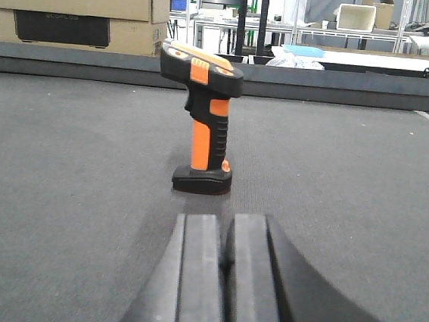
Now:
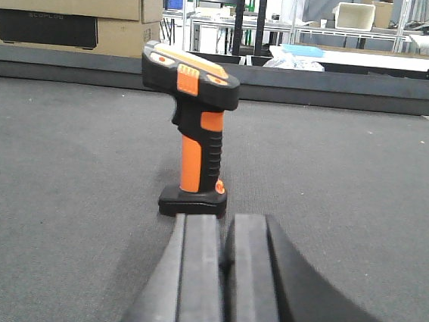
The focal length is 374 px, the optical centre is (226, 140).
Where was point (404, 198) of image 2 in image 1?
[390, 180]
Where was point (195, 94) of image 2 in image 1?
[206, 83]
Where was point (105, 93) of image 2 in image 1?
[117, 89]
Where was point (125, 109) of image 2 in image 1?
[136, 103]
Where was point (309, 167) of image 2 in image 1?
[306, 153]
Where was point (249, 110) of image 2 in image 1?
[251, 104]
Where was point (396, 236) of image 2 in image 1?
[380, 209]
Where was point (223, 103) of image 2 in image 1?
[230, 91]
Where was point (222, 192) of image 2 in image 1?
[228, 170]
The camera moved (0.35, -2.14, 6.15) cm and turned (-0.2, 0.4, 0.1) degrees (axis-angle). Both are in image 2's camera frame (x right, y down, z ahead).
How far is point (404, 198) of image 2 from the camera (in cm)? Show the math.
Same point in image 1: (390, 180)
Lens distortion: small
Without the rotation = (390, 180) rotated by (0.2, -0.4, -0.1) degrees = (387, 178)
Parallax in y = 178 − 198 = -20 px
Pixels from centre = 178 − 140 = 38 px
Depth = (focal length × move down − pixels from centre × move ahead) / parallax = (374 × (-2.14) − 38 × 6.15) / (-20) = (-800.36 − 233.7) / (-20) = -1034.06 / (-20) = 51.7 cm
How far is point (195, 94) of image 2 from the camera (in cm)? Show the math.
Same point in image 1: (206, 83)
Lens distortion: small
Without the rotation = (206, 83) rotated by (0.2, -0.4, -0.1) degrees = (203, 82)
Parallax in y = 82 − 94 = -12 px
Pixels from centre = 82 − 140 = -58 px
Depth = (focal length × move down − pixels from centre × move ahead) / parallax = (374 × (-2.14) − (-58) × 6.15) / (-12) = (-800.36 − (-356.7)) / (-12) = -443.66 / (-12) = 37.0 cm
